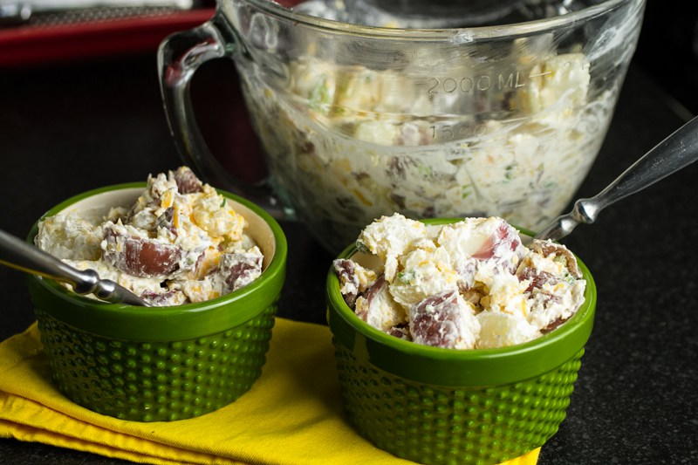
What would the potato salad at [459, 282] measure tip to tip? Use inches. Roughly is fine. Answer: 4 inches
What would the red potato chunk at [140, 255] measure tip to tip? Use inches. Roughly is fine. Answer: 1 inch
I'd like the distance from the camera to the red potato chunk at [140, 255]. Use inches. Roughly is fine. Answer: 22 inches
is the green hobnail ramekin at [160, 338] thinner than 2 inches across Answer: no
